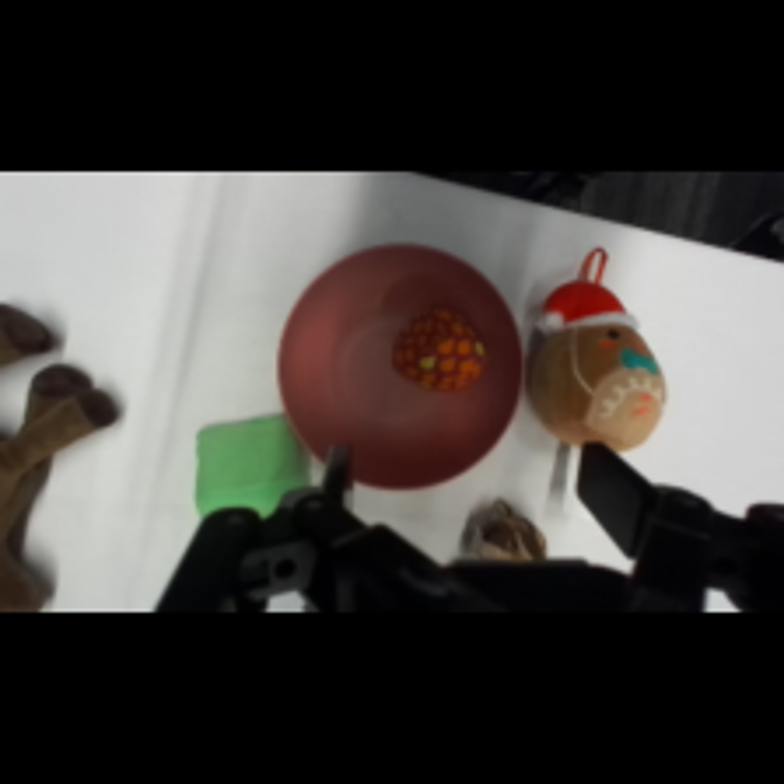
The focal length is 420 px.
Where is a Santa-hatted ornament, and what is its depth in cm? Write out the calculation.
Position in the image: (596, 372)
Endpoints: (551, 292), (626, 451)
Size in the image = √((626 - 551)² + (451 - 292)²) = 176 px
Real size ≈ 13.0 cm
Depth = focal length × real size / size in the image = 420 × 13.0 / 176 = 31.0 cm
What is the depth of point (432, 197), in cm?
34.7
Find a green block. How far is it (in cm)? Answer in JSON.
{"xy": [250, 463], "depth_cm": 31.4}
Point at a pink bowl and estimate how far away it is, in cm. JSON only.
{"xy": [400, 369], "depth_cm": 33.2}
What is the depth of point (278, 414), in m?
0.345
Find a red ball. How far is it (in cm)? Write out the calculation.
Position in the image: (439, 351)
Endpoints: (411, 323), (470, 383)
Size in the image = √((470 - 411)² + (383 - 323)²) = 84 px
Real size ≈ 6.4 cm
Depth = focal length × real size / size in the image = 420 × 6.4 / 84 = 32.0 cm
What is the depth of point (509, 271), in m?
0.360
